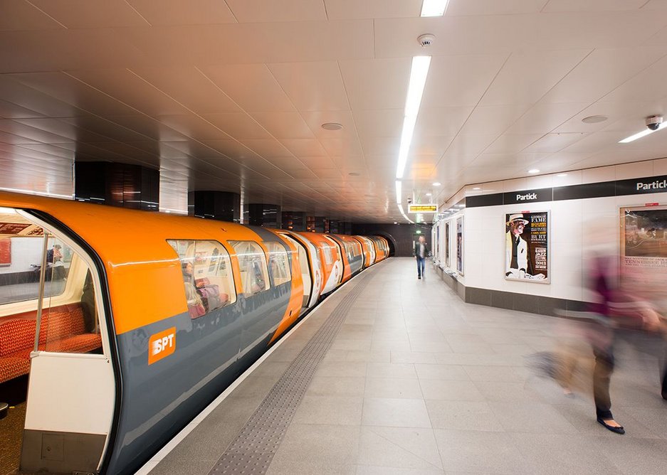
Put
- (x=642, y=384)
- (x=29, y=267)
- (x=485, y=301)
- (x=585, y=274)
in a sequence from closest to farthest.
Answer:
(x=642, y=384), (x=29, y=267), (x=585, y=274), (x=485, y=301)

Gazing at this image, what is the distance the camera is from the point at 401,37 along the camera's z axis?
2820 millimetres

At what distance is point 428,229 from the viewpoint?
129 feet

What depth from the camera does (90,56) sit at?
10.4 ft

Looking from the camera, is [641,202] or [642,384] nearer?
[642,384]

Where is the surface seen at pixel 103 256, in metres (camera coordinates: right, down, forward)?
(-1.58, 0.13, 2.38)

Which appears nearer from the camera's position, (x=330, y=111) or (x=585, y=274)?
(x=330, y=111)

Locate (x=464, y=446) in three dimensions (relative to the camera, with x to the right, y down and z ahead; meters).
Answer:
(1.11, 1.78, 2.95)

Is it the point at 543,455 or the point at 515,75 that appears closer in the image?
the point at 543,455

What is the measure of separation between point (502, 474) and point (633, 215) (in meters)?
6.65

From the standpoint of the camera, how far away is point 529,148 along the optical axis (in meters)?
6.01

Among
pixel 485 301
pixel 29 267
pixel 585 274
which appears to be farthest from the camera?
pixel 485 301

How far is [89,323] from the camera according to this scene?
13.3 feet

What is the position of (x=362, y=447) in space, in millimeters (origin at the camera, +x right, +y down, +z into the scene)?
(246, 1772, 2926)

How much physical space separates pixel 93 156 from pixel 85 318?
4.04 meters

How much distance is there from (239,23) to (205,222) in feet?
8.99

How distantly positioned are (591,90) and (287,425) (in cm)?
462

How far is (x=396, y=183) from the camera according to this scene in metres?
10.0

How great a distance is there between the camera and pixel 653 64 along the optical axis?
3.15m

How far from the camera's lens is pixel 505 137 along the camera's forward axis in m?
5.42

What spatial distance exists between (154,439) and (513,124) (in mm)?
5458

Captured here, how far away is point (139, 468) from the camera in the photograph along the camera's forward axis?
2820 mm

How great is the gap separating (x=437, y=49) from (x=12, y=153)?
26.3 feet
